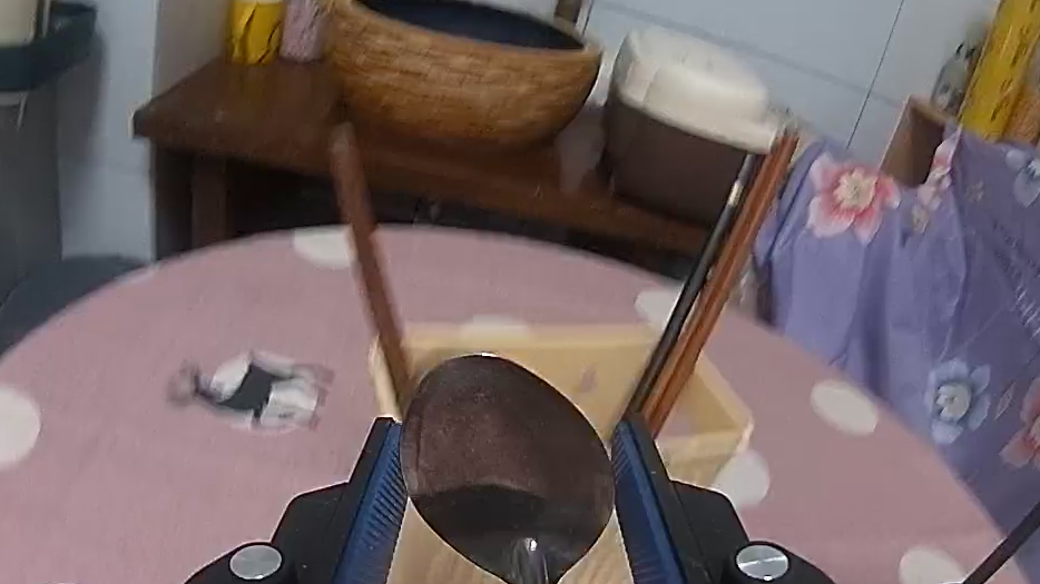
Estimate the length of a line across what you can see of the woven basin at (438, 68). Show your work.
Actual size ≈ 33.2 cm
Edges: (331, 46), (585, 97)
Size in pixels = √((585 − 331)² + (97 − 46)²) = 259 px
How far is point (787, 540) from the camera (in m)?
0.40
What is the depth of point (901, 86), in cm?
119.0
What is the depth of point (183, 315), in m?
0.46
